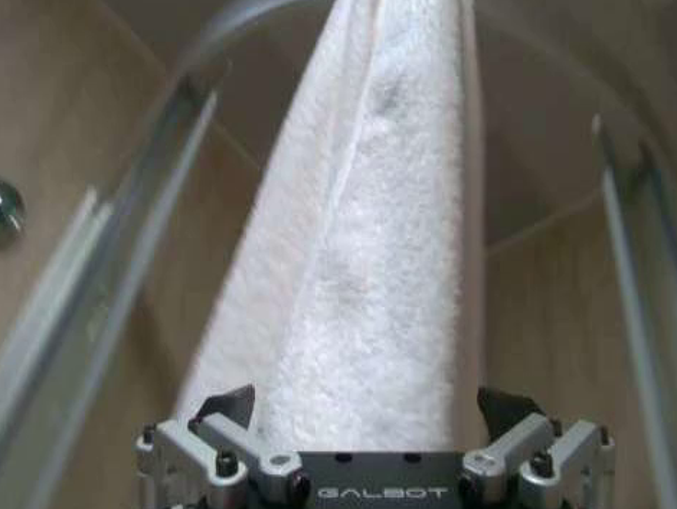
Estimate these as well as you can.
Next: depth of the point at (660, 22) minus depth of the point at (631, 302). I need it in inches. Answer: 16 inches
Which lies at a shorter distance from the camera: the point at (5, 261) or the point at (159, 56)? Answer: the point at (5, 261)
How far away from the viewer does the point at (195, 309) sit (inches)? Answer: 41 inches
